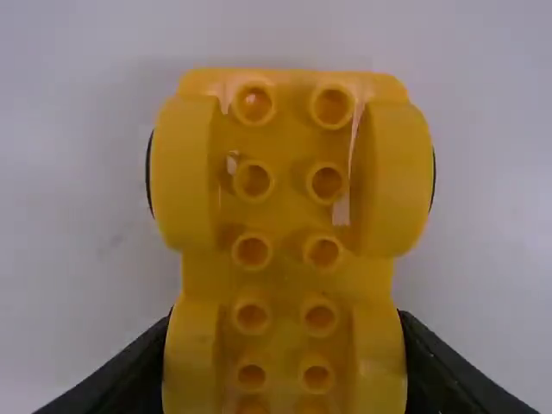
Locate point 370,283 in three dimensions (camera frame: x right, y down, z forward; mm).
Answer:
(20, 17, 78)

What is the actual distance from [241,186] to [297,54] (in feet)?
0.147

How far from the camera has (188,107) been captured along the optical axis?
0.222 feet

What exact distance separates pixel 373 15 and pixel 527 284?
94 mm

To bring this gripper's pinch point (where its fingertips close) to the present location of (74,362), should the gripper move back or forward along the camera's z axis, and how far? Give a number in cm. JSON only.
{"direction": "forward", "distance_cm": 2.0}

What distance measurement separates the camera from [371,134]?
67mm

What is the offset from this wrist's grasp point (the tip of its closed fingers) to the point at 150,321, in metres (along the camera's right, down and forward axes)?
(-0.044, 0.002, 0.016)

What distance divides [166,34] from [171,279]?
2.84 inches

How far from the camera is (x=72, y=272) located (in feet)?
0.354

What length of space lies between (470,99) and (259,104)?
0.204ft

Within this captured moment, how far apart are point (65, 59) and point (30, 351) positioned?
0.317 ft

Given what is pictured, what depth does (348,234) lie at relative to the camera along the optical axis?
0.249 feet

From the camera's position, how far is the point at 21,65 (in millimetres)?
94

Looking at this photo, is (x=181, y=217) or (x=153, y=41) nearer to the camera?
(x=181, y=217)

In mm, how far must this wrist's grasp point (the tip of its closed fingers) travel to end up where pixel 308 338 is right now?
18

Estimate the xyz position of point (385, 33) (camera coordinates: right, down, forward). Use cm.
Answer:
(2.8, -4.8, 9.0)

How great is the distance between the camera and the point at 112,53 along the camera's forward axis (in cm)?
9.3

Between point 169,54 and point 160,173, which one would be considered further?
point 169,54

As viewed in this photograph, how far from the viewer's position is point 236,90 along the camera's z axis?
7.0 centimetres

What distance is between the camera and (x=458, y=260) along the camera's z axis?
0.341 ft

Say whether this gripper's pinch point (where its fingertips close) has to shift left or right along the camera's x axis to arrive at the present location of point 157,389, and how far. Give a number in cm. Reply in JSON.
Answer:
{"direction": "left", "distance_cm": 2.9}

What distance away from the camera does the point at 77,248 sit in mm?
106

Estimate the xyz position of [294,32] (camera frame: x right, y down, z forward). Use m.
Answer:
(0.003, -0.048, 0.091)

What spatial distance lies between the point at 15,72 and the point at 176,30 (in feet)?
0.157

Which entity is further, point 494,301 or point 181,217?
point 494,301
